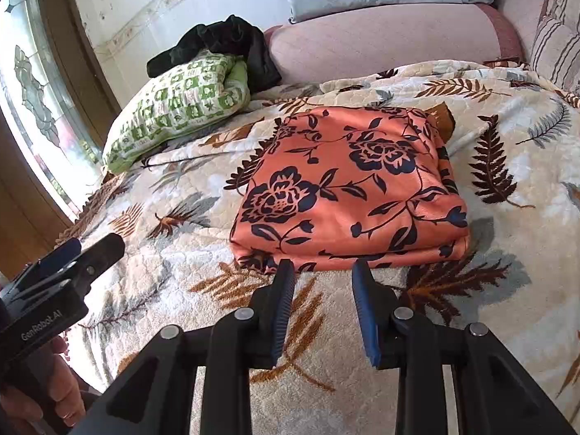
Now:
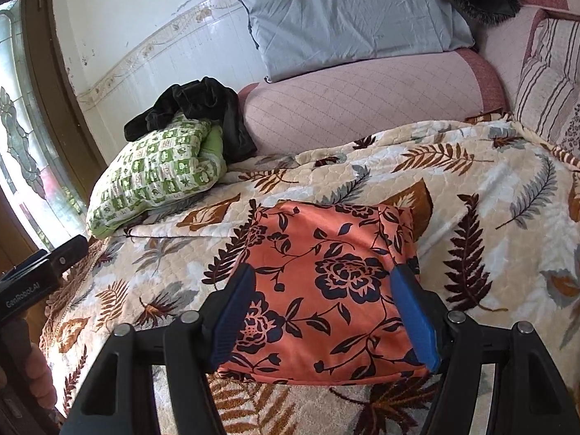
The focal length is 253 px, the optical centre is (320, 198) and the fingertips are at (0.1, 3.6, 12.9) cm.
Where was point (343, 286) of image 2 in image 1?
[377, 160]
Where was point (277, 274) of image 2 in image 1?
[310, 151]
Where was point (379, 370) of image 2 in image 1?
[420, 233]
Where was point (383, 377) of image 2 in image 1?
[421, 254]
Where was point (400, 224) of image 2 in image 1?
[428, 122]
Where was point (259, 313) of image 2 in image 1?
[291, 185]
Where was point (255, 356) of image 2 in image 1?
[284, 226]
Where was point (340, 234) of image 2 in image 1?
[370, 127]
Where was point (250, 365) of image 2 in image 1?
[278, 236]
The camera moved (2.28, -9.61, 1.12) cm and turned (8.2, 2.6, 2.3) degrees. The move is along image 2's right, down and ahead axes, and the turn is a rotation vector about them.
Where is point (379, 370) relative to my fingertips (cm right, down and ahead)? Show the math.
Same point in image 1: (420, 233)
Lens distortion: too large to triangulate
Depth by eye ≈ 17.8 cm
Right of the camera ≈ 5.0 cm
Down from the camera ≈ 14.9 cm
From the fingertips = (right, down, depth) − fingertips = (5.0, 14.9, 17.8) − (0.1, 3.6, 12.9) = (4.9, 11.3, 4.9) cm
Between the fingers? no
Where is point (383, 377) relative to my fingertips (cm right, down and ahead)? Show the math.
Same point in image 1: (421, 254)
Lens distortion: too large to triangulate
Depth by eye ≈ 18.1 cm
Right of the camera ≈ 5.7 cm
Down from the camera ≈ 16.2 cm
From the fingertips = (right, down, depth) − fingertips = (5.7, 16.2, 18.1) − (0.1, 3.6, 12.9) = (5.6, 12.6, 5.2) cm
Between the fingers? no
